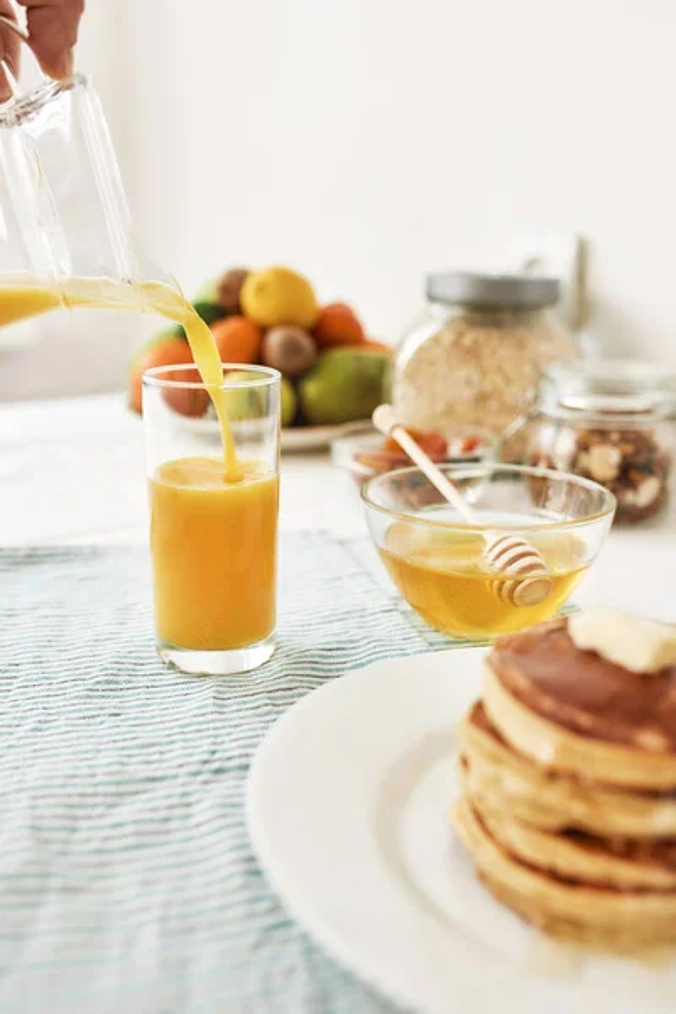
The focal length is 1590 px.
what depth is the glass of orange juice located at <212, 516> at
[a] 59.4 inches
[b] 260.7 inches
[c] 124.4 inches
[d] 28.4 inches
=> [d] 28.4 inches
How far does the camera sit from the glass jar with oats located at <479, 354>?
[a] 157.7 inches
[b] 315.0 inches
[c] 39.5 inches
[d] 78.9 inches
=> [c] 39.5 inches
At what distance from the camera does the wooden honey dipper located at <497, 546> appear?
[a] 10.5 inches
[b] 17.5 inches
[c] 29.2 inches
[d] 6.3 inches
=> [c] 29.2 inches
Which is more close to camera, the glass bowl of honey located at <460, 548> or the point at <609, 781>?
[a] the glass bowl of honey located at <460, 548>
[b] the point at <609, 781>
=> [b] the point at <609, 781>
